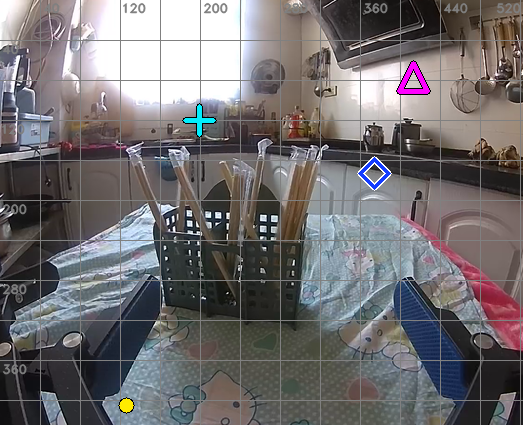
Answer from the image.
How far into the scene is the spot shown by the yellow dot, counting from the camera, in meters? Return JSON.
{"value_m": 0.19}

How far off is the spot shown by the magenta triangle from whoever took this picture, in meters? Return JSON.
{"value_m": 1.24}

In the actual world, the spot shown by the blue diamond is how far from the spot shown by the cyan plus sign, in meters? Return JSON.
{"value_m": 1.59}

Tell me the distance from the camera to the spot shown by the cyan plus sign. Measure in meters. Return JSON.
{"value_m": 2.11}

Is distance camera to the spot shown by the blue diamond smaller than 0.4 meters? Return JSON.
{"value": false}

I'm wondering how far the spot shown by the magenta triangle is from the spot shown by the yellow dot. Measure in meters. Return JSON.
{"value_m": 1.64}

